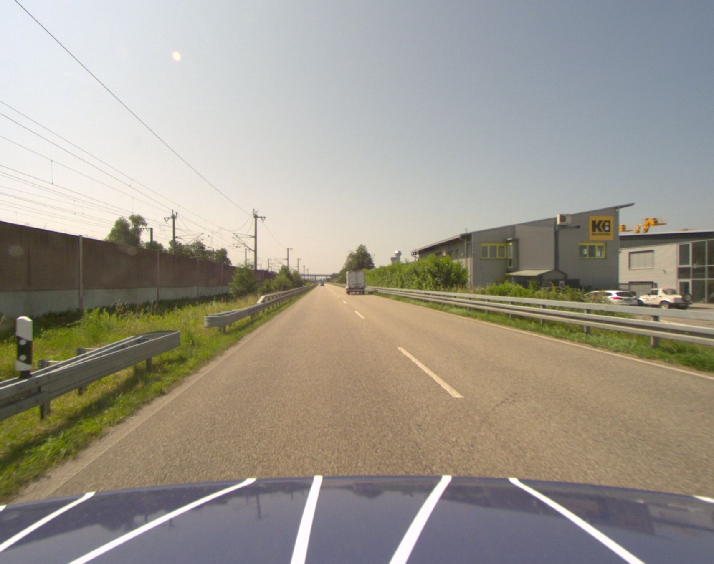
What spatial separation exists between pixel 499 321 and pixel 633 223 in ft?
272

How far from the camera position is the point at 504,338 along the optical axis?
1084 cm

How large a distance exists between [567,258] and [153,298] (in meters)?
31.2

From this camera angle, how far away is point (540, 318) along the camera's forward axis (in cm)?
1205

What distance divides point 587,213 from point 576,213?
3.39 ft

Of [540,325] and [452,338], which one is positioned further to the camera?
[540,325]

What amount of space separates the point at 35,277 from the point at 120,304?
5.63 metres

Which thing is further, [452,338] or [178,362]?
[452,338]

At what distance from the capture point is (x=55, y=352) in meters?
8.54

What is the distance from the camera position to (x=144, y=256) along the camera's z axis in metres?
20.2

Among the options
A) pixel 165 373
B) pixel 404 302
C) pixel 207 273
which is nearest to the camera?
pixel 165 373

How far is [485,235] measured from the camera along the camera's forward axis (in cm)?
3349

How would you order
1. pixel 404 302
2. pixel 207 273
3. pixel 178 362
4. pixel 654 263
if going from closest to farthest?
pixel 178 362 → pixel 404 302 → pixel 207 273 → pixel 654 263

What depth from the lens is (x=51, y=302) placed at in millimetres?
12914

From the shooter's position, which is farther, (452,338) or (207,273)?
(207,273)

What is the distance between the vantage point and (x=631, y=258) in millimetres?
46172

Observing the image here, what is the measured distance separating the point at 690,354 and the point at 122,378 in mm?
10804

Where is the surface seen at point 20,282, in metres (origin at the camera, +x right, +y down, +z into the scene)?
(-11.20, 0.02, 11.49)

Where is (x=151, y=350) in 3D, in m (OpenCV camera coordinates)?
(-3.58, 1.18, 6.23)

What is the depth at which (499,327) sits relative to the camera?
44.3 feet

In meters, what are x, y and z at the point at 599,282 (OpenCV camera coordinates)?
(20.06, 0.02, 34.28)

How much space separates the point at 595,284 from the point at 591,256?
2.33m

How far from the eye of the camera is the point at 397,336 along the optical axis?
11613mm
